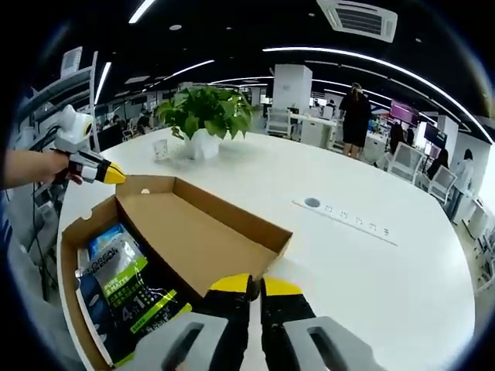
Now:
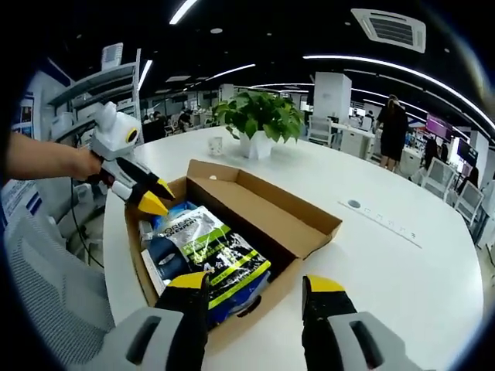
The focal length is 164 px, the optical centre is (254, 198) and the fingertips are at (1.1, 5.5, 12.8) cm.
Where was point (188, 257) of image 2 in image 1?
[109, 299]
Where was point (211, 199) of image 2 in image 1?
[133, 223]
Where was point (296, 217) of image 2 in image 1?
[239, 232]
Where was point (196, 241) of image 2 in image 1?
[115, 279]
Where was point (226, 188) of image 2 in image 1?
[158, 204]
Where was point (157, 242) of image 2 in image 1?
[85, 280]
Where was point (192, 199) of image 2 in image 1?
[124, 221]
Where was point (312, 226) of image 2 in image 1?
[258, 242]
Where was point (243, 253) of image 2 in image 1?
[162, 293]
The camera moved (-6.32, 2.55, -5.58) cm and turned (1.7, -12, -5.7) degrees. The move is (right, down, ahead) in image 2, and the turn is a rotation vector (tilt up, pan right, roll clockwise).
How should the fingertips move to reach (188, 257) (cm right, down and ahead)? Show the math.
Same point in image 1: (109, 299)
Lens distortion: too large to triangulate
Depth by eye ≈ 18.1 cm
Right of the camera ≈ -8.1 cm
Down from the camera ≈ 7.2 cm
Offset = (right, down, depth) - fingertips = (-8.1, 7.2, 18.1) - (1.1, 5.5, 12.8) = (-9.2, 1.7, 5.3) cm
Between the fingers? no
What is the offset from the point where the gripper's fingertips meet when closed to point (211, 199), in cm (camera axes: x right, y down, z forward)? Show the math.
Same point in image 1: (133, 223)
Lens distortion: too large to triangulate
Depth by eye ≈ 27.3 cm
Right of the camera ≈ -7.3 cm
Down from the camera ≈ 0.0 cm
Offset = (right, down, depth) - fingertips = (-7.3, 0.0, 27.3) - (1.1, 5.5, 12.8) = (-8.4, -5.5, 14.5) cm
Between the fingers? no
